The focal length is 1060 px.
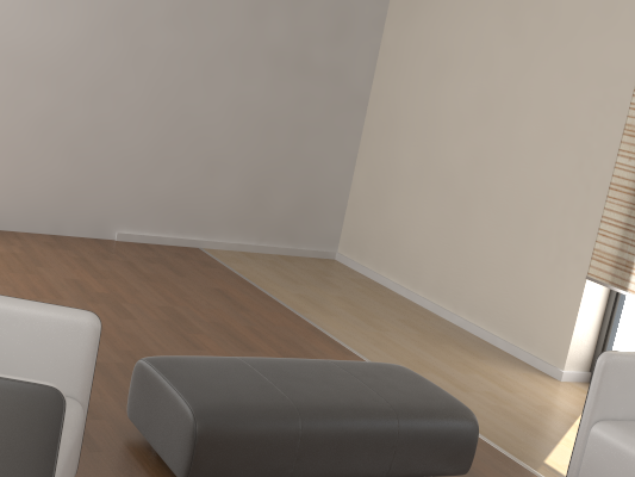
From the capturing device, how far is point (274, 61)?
311 inches

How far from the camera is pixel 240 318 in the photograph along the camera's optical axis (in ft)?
20.4

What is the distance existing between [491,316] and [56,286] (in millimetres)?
2787

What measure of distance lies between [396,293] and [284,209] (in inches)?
45.6

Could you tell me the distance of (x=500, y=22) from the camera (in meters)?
7.09

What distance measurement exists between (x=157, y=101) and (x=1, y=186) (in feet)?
4.11

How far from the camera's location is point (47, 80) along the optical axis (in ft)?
23.3

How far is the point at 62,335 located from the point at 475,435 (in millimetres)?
1789

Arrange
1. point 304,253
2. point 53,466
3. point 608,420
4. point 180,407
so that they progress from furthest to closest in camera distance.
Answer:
point 304,253
point 608,420
point 180,407
point 53,466

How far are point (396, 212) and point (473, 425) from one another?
3766 mm

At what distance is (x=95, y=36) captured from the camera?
7195 mm

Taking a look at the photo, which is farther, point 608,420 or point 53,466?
point 608,420

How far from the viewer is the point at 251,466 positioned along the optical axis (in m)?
3.80

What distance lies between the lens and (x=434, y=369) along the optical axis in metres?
6.03

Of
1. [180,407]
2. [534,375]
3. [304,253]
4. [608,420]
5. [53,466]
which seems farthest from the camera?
[304,253]

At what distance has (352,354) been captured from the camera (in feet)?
19.6

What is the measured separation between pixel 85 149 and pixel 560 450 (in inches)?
155

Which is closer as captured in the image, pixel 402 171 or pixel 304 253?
pixel 402 171

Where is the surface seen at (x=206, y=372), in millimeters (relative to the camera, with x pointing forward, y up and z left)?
(4058, -516, 427)

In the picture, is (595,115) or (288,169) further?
(288,169)

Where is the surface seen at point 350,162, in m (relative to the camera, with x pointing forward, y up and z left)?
(8.46, 0.61, -0.26)

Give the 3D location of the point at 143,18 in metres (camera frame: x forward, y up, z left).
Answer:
(7.33, 1.54, 1.22)

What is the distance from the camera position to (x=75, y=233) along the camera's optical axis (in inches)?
295
